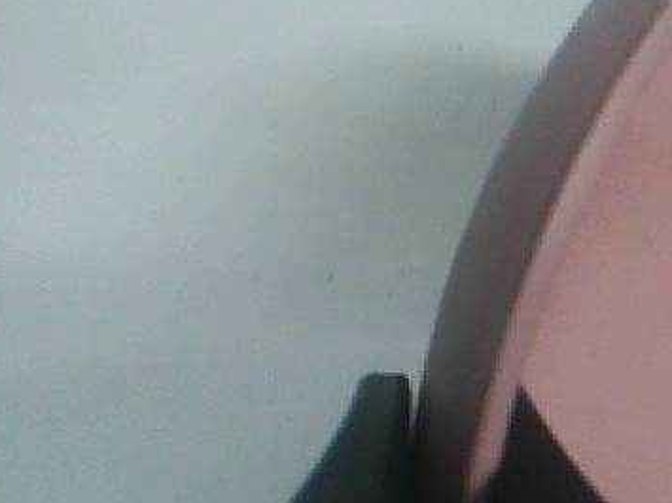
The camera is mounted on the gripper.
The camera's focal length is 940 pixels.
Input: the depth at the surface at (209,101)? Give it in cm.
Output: 25.7 cm
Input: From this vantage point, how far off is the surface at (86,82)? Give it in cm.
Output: 24.1 cm
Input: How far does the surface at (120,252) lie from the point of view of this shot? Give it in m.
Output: 0.255 m
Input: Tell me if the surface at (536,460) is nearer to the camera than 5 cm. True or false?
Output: false
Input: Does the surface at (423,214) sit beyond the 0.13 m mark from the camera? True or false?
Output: true
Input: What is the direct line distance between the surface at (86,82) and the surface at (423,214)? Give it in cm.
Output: 11.2 cm
